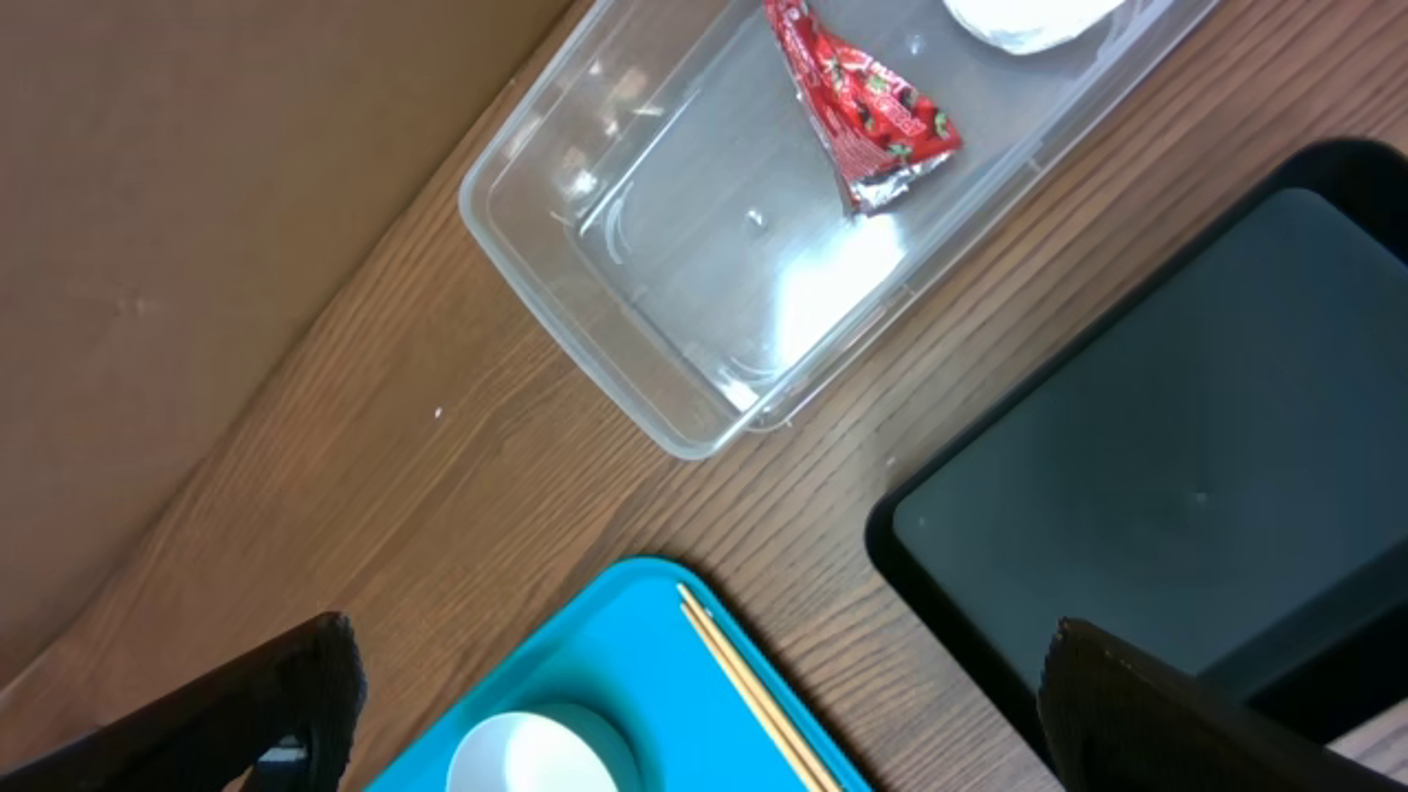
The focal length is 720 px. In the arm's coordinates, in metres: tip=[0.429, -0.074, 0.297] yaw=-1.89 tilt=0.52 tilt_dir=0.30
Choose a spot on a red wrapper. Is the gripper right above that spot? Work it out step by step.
Red wrapper: pixel (887, 133)
Spot straight below the gripper: (880, 449)
Gap right in the image ≈ 0.005 m
Gap up in the image ≈ 0.163 m
Image right, in the arm's axes = (cos(yaw), sin(yaw)) = (cos(-1.89), sin(-1.89)) = (-0.314, -0.949)
Image up, in the arm's axes = (-sin(yaw), cos(yaw)) = (0.949, -0.314)
Move = gap right · image right + gap up · image up = 0.005 · (-0.314, -0.949) + 0.163 · (0.949, -0.314) = (0.153, -0.056) m
Goal = tip + move = (0.429, -0.074) + (0.153, -0.056) = (0.582, -0.130) m
Length of the move = √(0.153² + (-0.056)²) = 0.163 m
Lined up (within 0.02 m)? 0.163 ≥ 0.02, so no
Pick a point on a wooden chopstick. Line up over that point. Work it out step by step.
Wooden chopstick: pixel (775, 729)
Spot straight below the gripper: (880, 449)
Gap right in the image ≈ -0.055 m
Gap up in the image ≈ -0.159 m
Image right, in the arm's axes = (cos(yaw), sin(yaw)) = (cos(-1.89), sin(-1.89)) = (-0.314, -0.949)
Image up, in the arm's axes = (-sin(yaw), cos(yaw)) = (0.949, -0.314)
Move = gap right · image right + gap up · image up = -0.055 · (-0.314, -0.949) + (-0.159) · (0.949, -0.314) = (-0.134, 0.102) m
Goal = tip + move = (0.429, -0.074) + (-0.134, 0.102) = (0.295, 0.028) m
Length of the move = √((-0.134)² + 0.102²) = 0.168 m
Lined up before the move (within 0.02 m)? 0.168 ≥ 0.02, so no
